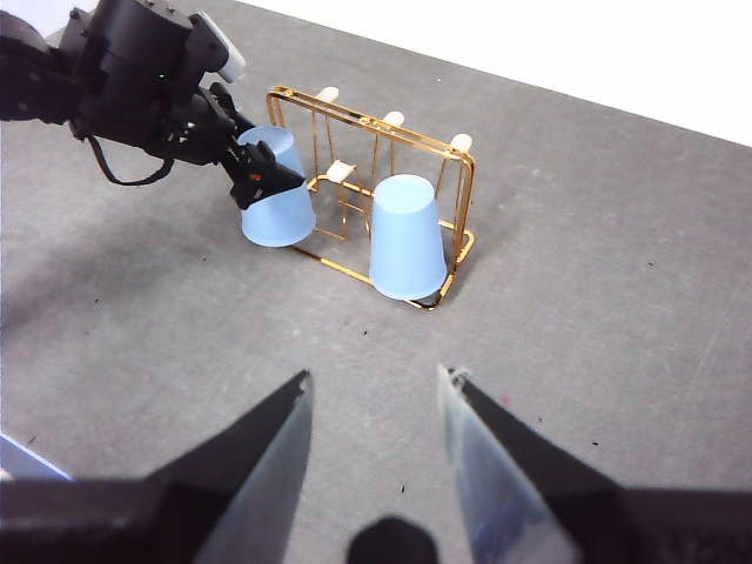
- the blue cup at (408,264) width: 6.7 cm.
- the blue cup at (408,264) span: 12.4 cm.
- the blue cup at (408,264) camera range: 50.8 cm.
